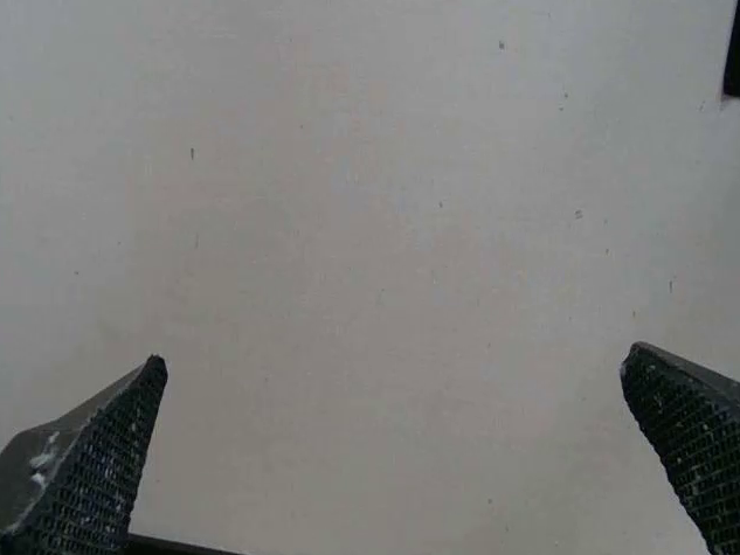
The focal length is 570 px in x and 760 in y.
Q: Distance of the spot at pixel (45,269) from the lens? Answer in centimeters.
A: Approximately 52.5 centimeters
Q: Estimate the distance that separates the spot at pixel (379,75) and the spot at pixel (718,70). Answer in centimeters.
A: Approximately 25.1 centimeters
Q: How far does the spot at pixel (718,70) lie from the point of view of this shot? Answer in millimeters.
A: Approximately 432 millimeters
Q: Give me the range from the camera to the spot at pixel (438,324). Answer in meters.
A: Approximately 0.484 meters
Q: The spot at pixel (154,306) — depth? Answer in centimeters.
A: Approximately 51.6 centimeters
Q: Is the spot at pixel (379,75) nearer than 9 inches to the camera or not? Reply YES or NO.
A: NO
